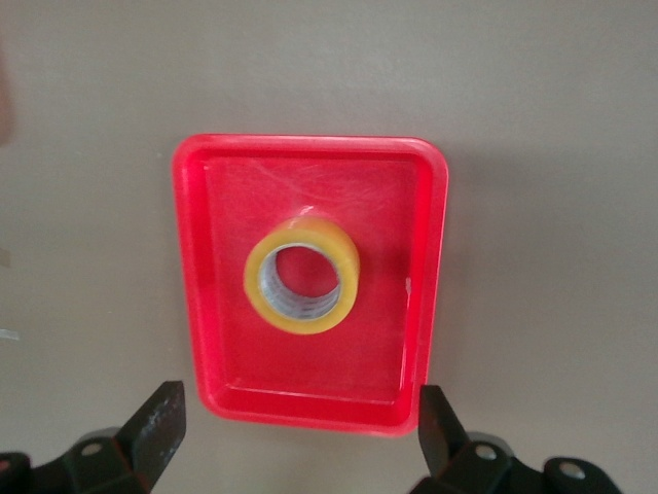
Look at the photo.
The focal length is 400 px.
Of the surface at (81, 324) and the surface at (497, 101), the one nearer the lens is the surface at (497, 101).
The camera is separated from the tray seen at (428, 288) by 16 inches.
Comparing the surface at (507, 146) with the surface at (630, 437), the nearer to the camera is the surface at (507, 146).
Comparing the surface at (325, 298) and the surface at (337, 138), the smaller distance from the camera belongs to the surface at (337, 138).
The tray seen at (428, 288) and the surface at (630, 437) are 12 inches apart.
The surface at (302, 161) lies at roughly 16 inches from the camera.
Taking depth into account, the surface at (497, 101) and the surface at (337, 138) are 6 inches apart.
